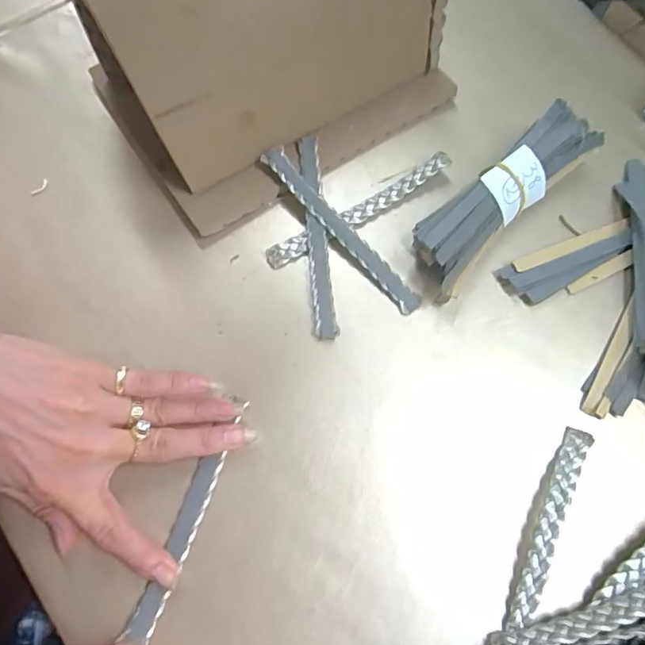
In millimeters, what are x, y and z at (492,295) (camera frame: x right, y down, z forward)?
(106, -17, 318)

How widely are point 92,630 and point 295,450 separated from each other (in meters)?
0.14

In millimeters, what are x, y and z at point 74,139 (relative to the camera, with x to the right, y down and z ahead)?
(-175, -130, 361)

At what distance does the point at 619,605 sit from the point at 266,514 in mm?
181

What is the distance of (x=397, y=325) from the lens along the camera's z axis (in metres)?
0.31

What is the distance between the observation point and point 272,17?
0.915 ft

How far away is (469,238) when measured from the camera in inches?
11.74

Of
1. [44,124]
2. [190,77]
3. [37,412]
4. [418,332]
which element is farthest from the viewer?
[44,124]

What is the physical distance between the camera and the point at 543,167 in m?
0.32

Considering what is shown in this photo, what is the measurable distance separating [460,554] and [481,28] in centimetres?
36.7

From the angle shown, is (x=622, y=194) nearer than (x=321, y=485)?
No

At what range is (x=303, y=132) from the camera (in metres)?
0.34

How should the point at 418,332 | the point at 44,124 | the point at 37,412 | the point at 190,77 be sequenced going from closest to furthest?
the point at 37,412 < the point at 190,77 < the point at 418,332 < the point at 44,124

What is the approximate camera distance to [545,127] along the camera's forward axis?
0.32 metres

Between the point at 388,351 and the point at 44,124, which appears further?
the point at 44,124

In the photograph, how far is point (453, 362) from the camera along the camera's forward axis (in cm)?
30.5

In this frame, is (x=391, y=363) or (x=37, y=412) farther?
(x=391, y=363)

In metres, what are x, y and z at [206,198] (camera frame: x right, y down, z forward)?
(-0.075, -0.080, 0.329)

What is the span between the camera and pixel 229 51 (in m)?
0.28

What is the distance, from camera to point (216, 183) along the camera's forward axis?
1.076ft

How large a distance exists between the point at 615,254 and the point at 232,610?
30.6cm

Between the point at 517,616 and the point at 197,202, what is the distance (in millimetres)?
296

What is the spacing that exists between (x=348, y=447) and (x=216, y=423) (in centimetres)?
7.5
